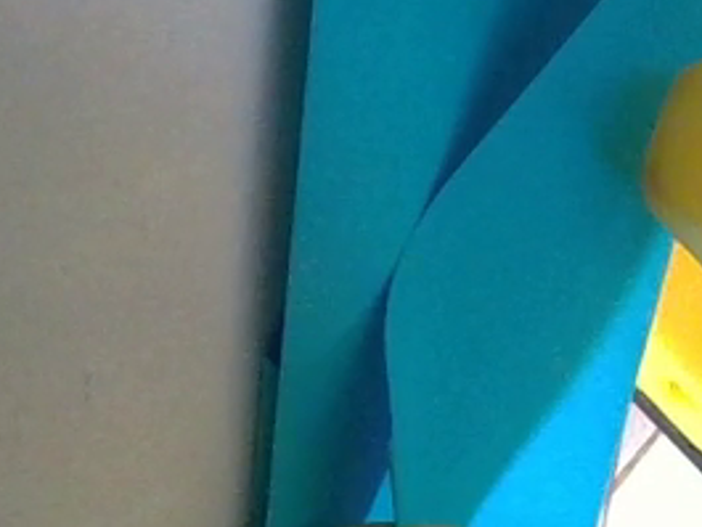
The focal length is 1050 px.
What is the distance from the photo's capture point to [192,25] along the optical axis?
0.069 m

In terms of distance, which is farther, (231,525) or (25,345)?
(231,525)

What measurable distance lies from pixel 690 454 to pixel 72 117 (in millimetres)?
122

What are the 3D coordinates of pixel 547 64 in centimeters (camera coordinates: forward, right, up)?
(10.2, 1.9, 2.0)

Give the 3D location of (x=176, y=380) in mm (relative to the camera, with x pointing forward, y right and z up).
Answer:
(77, -13, -8)

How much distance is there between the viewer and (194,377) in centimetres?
7.8

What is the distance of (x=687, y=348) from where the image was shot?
5.36 inches

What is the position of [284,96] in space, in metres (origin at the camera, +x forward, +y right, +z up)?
(0.080, -0.005, 0.013)

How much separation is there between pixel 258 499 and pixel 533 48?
0.160ft

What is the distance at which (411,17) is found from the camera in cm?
8.4

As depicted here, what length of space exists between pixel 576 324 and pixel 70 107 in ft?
0.232

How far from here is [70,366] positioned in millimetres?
67

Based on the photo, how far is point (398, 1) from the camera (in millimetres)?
83

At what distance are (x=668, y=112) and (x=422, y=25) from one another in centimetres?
2.9

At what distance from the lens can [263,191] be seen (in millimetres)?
81

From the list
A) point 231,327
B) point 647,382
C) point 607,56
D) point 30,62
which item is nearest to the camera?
point 30,62

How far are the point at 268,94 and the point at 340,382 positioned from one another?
27 mm

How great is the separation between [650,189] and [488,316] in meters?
0.020

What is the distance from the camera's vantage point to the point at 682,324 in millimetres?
136

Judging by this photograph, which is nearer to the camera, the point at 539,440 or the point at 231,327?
the point at 231,327

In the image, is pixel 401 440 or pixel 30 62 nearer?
pixel 30 62

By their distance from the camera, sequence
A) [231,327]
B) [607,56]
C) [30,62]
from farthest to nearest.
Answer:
[607,56]
[231,327]
[30,62]

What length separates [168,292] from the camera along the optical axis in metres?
0.074
